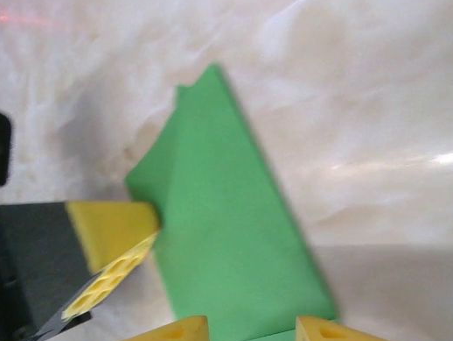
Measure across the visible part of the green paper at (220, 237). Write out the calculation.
Actual size ≈ 10.1 cm
Edges: (167, 124), (267, 335)
Size in the image = √((267 − 167)² + (335 − 124)²) = 233 px
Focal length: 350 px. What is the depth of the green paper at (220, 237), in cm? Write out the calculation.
Depth = focal length × actual size ÷ size in the image = 350 × 10.1 ÷ 233 = 15.2 cm
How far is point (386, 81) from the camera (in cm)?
8.9
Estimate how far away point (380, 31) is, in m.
0.09
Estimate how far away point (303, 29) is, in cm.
10.3
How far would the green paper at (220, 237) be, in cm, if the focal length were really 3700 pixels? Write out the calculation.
Depth = focal length × actual size ÷ size in the image = 3700 × 10.1 ÷ 233 = 160.4 cm
